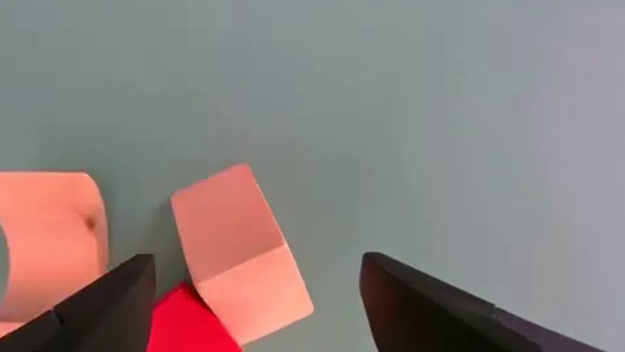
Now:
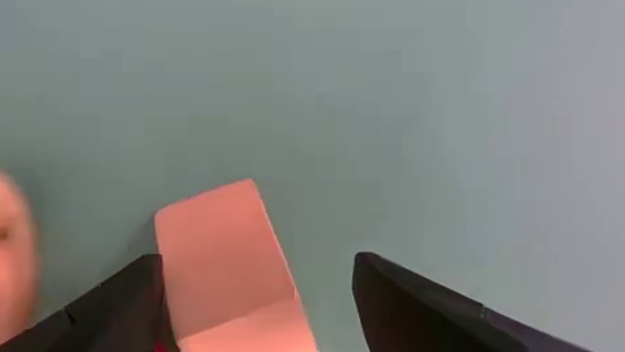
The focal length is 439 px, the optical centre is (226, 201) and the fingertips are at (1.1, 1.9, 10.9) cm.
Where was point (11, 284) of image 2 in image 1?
[97, 259]
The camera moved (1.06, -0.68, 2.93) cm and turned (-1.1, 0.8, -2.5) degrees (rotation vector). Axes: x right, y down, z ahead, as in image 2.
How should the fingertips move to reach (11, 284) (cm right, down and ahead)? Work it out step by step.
In image 1: (97, 259)
Lens distortion: small
Corrected for the turn = (97, 259) rotated by (1.1, -0.8, 2.5) degrees = (88, 245)
Parallax in x = 88 − 11 = 77 px
Pixels from centre = 88 − 226 = -138 px
Depth = (focal length × move right − pixels from centre × move ahead) / parallax = (439 × 1.06 − (-138) × 2.93) / 77 = (465.34 − (-404.34)) / 77 = 869.68 / 77 = 11.3 cm
Right of the camera = (x − centre x) × depth / focal length = (11 − 226) × 11.3 / 439 = -5.5 cm
Down from the camera = (y − centre y) × depth / focal length = (284 − 201) × 11.3 / 439 = 2.1 cm
From the fingertips = (right, down, depth) − fingertips = (-5.5, 2.1, 11.3) − (1.1, 1.9, 10.9) = (-6.6, 0.2, 0.4) cm
Between the fingers? no
